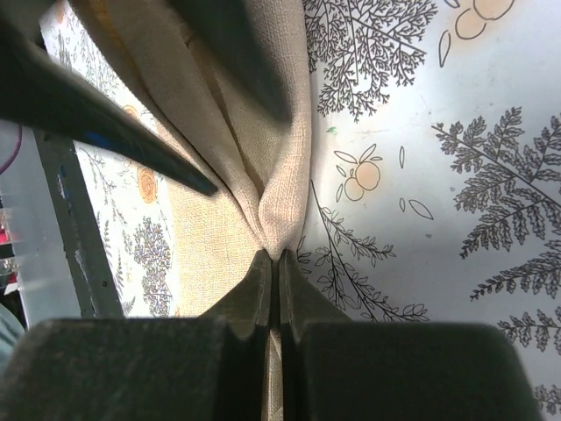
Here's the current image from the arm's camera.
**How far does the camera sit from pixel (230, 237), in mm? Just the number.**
160

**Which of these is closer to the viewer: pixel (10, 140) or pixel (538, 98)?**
pixel (538, 98)

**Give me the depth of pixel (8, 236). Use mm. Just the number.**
708

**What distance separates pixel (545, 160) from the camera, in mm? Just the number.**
87

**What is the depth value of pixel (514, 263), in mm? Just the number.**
95

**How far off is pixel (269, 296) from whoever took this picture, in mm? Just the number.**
94

